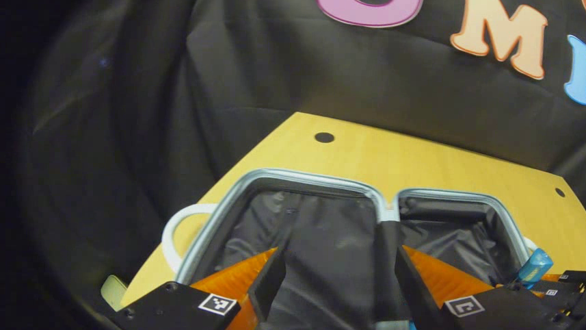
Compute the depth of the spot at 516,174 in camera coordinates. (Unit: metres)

0.402m

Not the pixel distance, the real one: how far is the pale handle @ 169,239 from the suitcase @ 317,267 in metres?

0.197m

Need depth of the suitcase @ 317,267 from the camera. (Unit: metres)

0.242m

